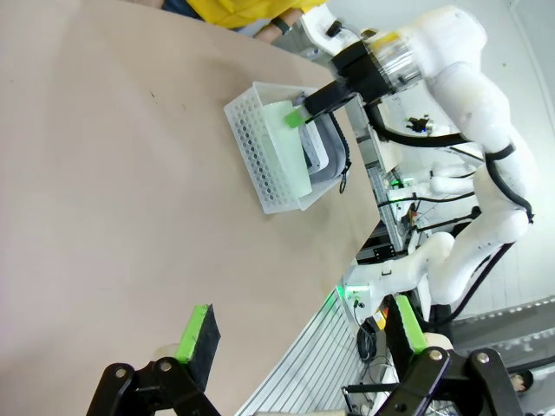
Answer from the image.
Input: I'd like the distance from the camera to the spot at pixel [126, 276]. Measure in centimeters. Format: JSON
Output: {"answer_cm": 29.5}
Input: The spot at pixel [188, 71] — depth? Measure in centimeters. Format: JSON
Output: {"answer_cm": 44.6}
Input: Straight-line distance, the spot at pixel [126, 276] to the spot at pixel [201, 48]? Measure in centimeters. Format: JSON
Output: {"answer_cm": 39.7}
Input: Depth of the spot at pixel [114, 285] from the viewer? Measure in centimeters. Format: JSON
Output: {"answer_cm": 28.1}
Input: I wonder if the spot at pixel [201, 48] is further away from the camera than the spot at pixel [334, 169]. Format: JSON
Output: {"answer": false}
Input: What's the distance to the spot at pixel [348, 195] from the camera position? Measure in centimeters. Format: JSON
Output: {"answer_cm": 89.7}
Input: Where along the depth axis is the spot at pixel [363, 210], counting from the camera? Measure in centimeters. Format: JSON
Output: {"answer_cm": 98.8}
